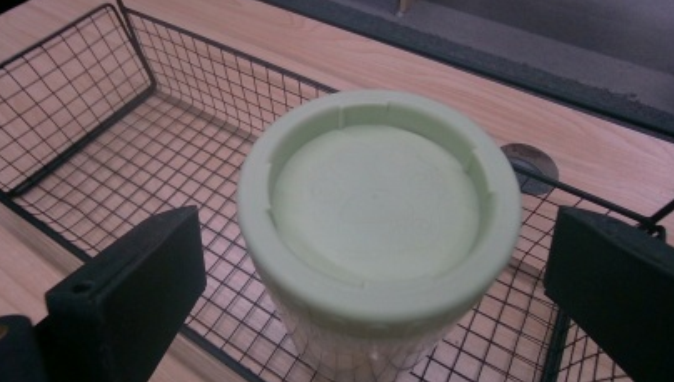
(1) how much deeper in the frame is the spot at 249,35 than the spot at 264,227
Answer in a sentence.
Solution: The spot at 249,35 sits deeper in the scene than the spot at 264,227, by 0.280 m.
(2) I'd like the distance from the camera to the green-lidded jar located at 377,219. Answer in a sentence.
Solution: From the lens, the green-lidded jar located at 377,219 is about 0.106 m away.
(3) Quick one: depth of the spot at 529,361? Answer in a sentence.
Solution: From where the picture was taken, the spot at 529,361 is about 0.198 m away.
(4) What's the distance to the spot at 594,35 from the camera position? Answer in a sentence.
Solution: The spot at 594,35 appears at a camera distance of 1.345 m.
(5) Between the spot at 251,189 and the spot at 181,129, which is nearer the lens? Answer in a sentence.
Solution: Between the spot at 181,129 and the spot at 251,189, the one closer to the camera is the spot at 251,189.
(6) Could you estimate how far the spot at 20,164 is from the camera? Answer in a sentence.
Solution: In camera coordinates, the spot at 20,164 has a depth of 0.282 m.
